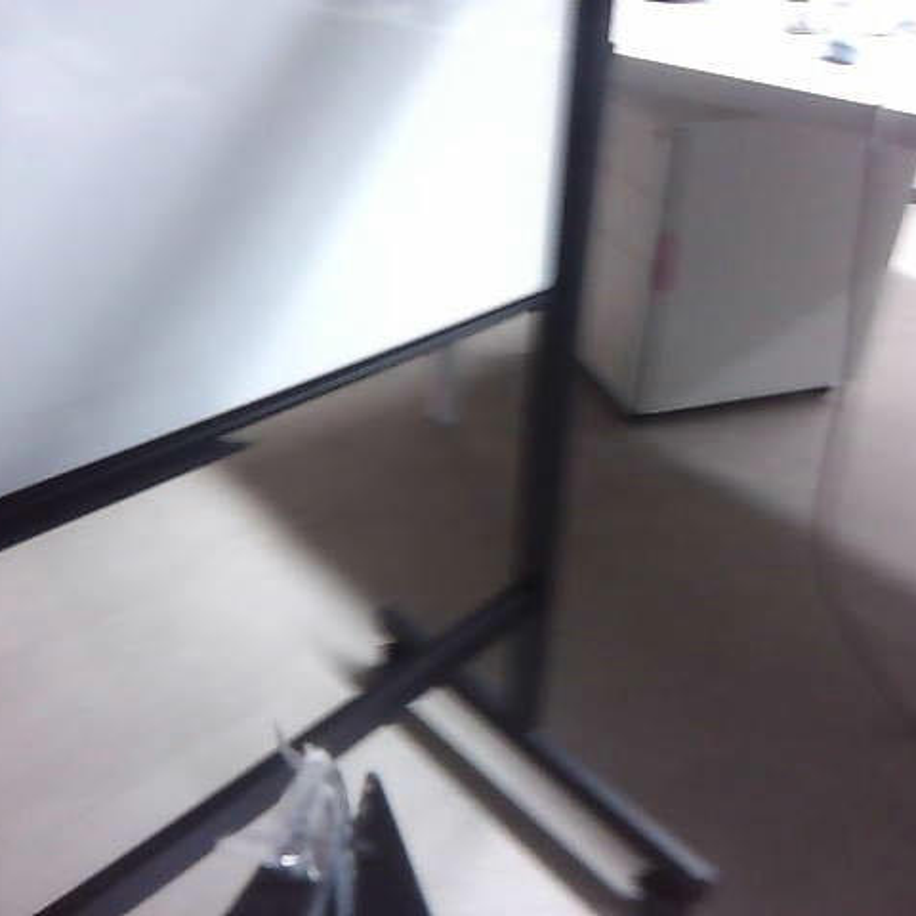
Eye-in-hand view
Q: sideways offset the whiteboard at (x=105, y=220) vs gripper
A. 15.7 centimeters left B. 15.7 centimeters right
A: A. 15.7 centimeters left
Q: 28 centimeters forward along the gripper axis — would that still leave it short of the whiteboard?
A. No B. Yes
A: B. Yes
